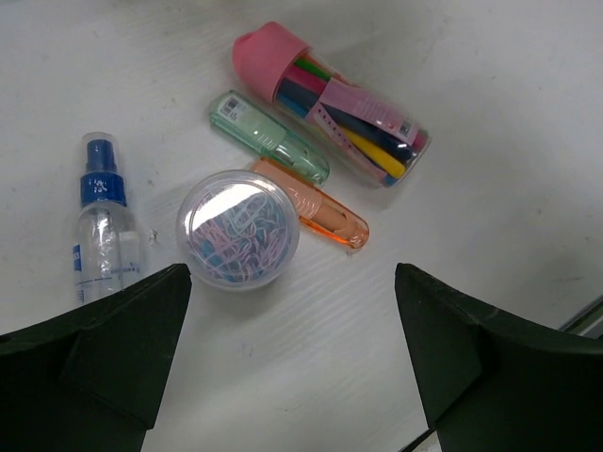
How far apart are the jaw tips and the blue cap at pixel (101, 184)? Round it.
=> About 12 cm.
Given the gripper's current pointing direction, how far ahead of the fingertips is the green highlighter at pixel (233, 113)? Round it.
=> The green highlighter at pixel (233, 113): 12 cm.
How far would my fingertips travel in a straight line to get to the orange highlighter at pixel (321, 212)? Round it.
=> About 8 cm straight-line.
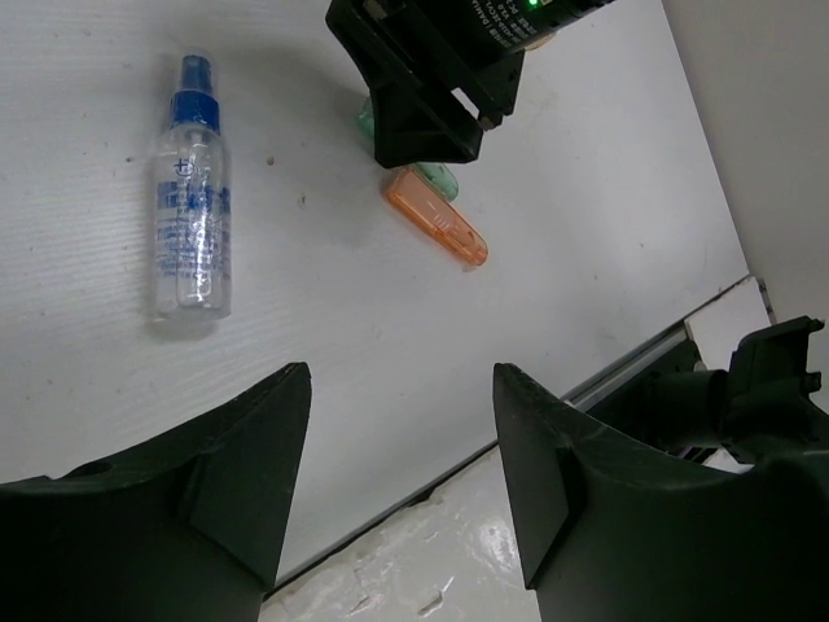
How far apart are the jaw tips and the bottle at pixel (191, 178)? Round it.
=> About 15 cm.
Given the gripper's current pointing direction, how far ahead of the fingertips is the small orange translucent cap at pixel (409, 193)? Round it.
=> The small orange translucent cap at pixel (409, 193): 18 cm.
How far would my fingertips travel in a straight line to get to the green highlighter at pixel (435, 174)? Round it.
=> About 22 cm straight-line.
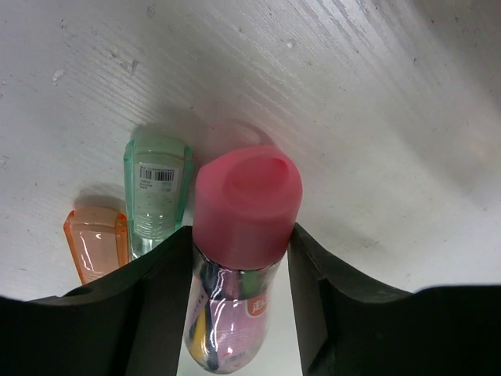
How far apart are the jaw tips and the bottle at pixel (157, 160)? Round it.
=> About 5 cm.
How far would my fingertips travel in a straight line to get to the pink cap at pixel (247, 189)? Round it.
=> About 4 cm straight-line.
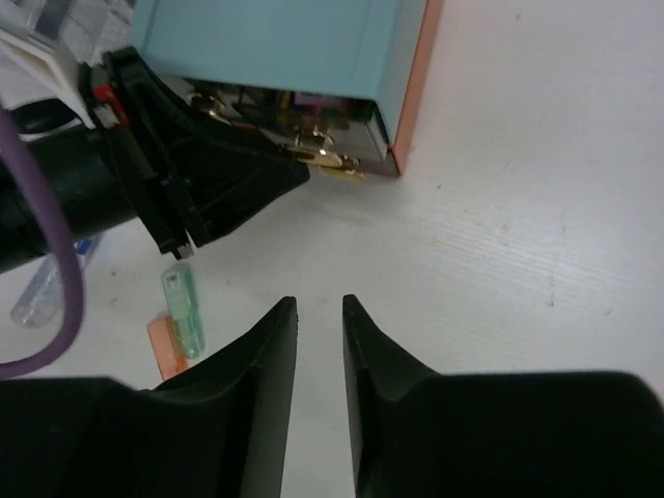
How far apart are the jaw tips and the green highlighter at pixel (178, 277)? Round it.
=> About 26 cm.
